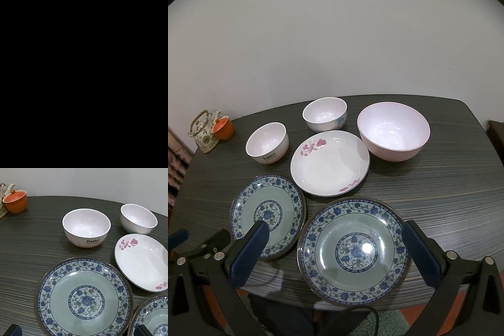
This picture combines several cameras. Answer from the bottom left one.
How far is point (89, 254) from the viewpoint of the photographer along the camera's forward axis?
1.171 ft

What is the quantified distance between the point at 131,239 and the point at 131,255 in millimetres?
47

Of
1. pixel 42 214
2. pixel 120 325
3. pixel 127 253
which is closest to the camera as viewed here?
pixel 120 325

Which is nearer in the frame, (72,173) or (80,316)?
(80,316)

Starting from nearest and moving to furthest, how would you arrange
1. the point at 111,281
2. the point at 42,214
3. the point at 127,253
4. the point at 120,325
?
the point at 120,325, the point at 111,281, the point at 127,253, the point at 42,214

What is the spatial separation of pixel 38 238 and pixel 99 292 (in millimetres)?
238

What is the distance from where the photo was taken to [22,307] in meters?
0.26

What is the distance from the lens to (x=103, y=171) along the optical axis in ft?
1.43

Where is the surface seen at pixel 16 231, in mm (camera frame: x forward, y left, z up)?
(407, 215, 76)

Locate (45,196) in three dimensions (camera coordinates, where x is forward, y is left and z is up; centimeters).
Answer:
(53.6, 15.6, 24.3)

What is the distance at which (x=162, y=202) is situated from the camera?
0.47 m

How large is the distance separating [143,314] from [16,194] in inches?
20.96

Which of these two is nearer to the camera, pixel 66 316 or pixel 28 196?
pixel 66 316

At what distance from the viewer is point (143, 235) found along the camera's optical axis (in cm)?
36.4

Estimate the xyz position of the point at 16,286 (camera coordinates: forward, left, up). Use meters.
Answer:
(0.291, 0.161, -0.076)

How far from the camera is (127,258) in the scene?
346 millimetres

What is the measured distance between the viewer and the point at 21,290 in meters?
0.28

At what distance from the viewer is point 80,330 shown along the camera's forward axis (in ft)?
0.74

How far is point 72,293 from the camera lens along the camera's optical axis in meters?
0.28

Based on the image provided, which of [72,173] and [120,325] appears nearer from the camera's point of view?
[120,325]

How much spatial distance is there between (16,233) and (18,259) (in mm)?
108

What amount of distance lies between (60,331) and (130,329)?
0.13 meters

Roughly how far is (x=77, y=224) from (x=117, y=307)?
243 mm
